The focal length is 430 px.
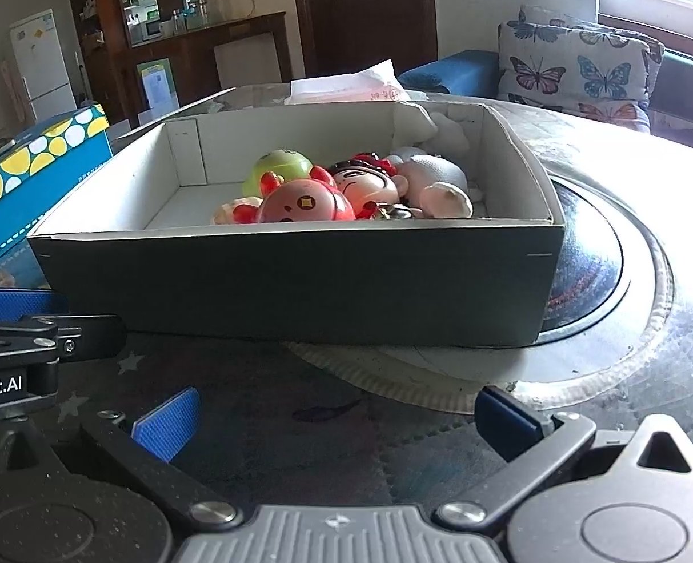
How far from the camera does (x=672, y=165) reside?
36.8 cm

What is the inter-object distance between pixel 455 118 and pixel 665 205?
21.0 centimetres

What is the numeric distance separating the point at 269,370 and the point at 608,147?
0.440m

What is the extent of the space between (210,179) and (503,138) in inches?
10.00

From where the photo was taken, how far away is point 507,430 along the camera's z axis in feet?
0.355

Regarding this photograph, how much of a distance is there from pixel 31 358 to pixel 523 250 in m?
0.180

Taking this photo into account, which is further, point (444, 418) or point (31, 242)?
point (31, 242)

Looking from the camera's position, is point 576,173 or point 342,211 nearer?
point 342,211

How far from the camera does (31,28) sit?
8.660 ft

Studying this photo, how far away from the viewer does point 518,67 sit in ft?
4.526

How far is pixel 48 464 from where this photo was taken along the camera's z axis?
0.059m

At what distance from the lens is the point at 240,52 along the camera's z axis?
98.43 inches

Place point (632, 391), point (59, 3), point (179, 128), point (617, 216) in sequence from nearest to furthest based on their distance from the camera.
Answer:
point (632, 391)
point (617, 216)
point (179, 128)
point (59, 3)

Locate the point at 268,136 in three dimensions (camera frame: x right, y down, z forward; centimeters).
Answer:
(-6.5, -12.2, 34.0)

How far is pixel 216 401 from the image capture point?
7.60 inches

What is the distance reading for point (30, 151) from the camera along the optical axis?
34.3 cm

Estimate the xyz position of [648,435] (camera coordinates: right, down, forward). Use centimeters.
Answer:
(6.5, 3.2, 7.0)

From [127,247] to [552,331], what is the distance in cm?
22.1

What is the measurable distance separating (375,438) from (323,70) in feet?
8.566

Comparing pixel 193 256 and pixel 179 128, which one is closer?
pixel 193 256

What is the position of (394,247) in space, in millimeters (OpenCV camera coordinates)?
(19, -14, 171)

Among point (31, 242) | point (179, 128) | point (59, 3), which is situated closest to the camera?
point (31, 242)

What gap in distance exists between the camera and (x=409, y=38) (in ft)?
6.797
